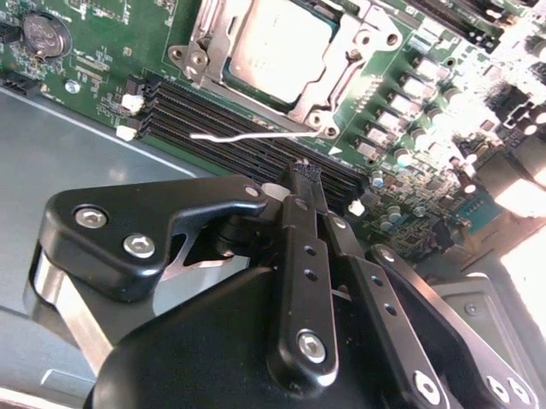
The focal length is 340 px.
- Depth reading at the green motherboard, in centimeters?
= 17.4
